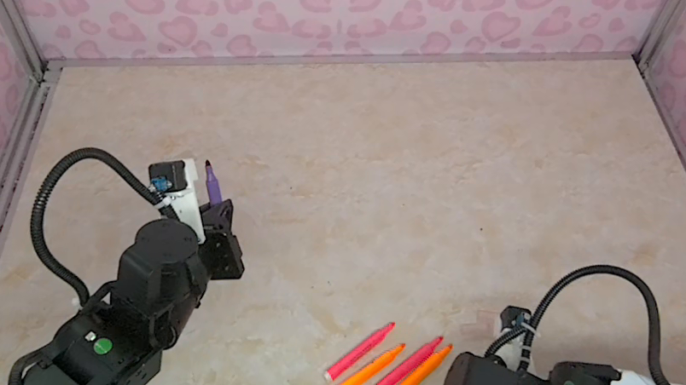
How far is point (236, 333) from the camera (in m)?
0.901
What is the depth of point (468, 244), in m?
0.987
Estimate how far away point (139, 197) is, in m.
0.635
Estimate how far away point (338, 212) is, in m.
1.021
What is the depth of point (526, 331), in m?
0.744
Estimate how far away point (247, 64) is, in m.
1.238
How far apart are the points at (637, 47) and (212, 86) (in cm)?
83.4
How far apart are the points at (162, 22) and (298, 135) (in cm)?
33.8
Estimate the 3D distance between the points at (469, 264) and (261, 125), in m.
0.425
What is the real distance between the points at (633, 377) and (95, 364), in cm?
47.1
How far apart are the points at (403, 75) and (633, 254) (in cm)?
49.0
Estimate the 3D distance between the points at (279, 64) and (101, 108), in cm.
34.1
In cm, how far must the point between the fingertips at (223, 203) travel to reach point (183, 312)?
18.3
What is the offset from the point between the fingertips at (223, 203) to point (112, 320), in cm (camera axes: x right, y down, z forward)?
-7.9, 8.4, -18.4
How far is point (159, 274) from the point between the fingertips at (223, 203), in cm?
22.6
